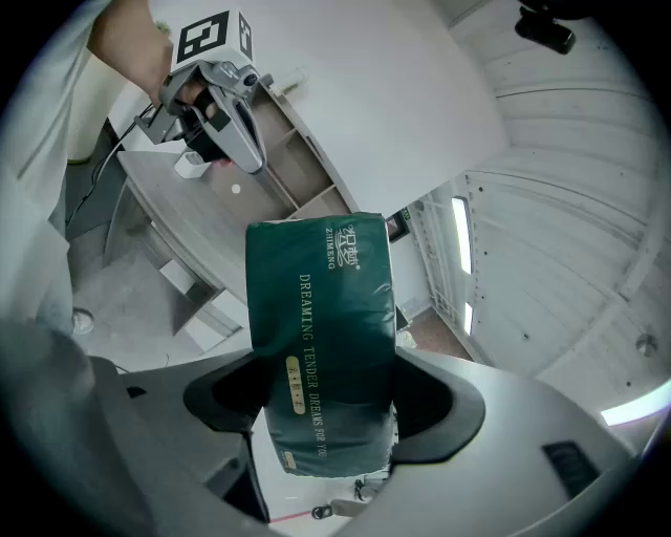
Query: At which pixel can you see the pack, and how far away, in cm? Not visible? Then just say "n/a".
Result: x=323, y=357, 8.2 cm
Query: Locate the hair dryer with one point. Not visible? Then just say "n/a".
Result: n/a
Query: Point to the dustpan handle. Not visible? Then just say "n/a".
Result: n/a
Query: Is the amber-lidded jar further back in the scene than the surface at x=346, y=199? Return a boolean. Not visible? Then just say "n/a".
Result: n/a
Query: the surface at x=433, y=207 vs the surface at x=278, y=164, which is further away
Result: The surface at x=433, y=207.
